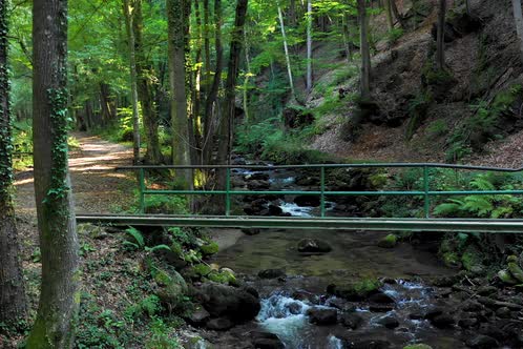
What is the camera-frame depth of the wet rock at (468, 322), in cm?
828.1
